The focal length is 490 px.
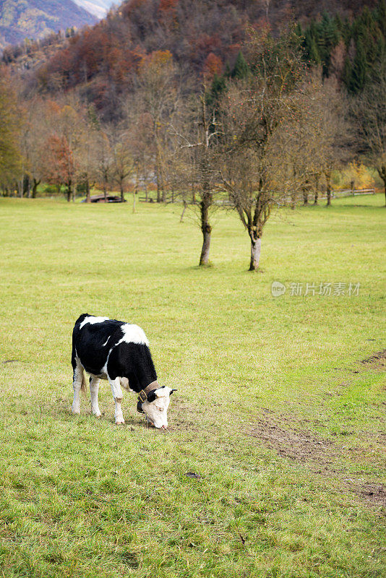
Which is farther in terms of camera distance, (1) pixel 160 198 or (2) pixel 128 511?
(1) pixel 160 198

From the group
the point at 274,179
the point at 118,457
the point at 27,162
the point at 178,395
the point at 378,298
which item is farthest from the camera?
the point at 27,162

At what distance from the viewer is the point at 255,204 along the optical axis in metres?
25.6

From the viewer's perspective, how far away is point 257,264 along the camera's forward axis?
27.0 meters

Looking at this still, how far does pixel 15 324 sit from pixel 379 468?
44.5ft

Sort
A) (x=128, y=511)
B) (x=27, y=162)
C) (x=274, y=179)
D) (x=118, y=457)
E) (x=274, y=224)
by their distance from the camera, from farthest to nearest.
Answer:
(x=27, y=162), (x=274, y=224), (x=274, y=179), (x=118, y=457), (x=128, y=511)

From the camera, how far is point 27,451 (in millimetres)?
6395

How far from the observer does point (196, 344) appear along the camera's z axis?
15.0m

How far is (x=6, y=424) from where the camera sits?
755 centimetres

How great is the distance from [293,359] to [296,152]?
61.5 feet

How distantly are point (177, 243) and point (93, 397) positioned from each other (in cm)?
3108

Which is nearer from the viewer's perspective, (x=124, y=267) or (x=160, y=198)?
(x=124, y=267)

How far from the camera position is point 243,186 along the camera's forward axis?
25125 millimetres

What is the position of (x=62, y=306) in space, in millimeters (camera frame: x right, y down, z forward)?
(-5273, 716, 20000)

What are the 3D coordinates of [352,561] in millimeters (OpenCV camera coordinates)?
(1598, 2728, 4961)

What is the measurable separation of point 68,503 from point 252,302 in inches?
622

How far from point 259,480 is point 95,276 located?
21.1m

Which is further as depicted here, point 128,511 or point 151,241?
point 151,241

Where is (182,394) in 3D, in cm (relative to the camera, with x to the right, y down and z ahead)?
(-22, 225, 1052)

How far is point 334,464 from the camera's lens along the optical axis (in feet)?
24.7

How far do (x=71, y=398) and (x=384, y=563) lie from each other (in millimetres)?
6529

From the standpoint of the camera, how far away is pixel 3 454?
20.4ft

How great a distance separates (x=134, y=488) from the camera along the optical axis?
5703 millimetres
